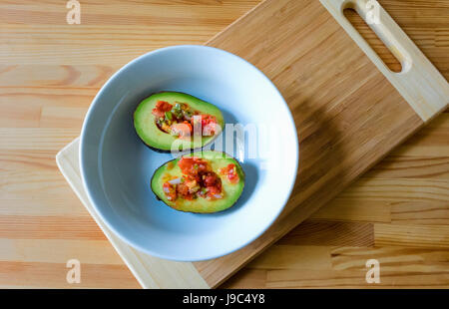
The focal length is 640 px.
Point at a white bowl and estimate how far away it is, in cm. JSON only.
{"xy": [138, 161], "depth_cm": 67.8}
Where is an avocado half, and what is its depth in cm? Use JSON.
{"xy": [201, 201], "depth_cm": 64.3}
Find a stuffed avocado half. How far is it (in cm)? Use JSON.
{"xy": [200, 182], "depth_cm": 64.3}
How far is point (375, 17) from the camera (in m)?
0.706
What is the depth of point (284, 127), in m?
0.630
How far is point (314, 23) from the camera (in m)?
0.693
